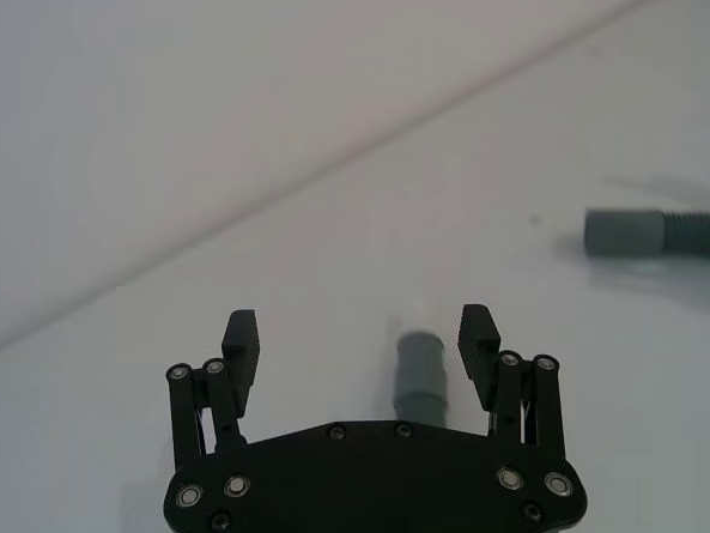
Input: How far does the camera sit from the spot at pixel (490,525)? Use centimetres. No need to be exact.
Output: 9 cm
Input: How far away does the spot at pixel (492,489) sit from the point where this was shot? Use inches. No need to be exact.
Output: 4 in
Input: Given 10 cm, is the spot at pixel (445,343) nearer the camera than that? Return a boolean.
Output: false
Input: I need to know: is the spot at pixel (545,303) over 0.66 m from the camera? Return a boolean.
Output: false
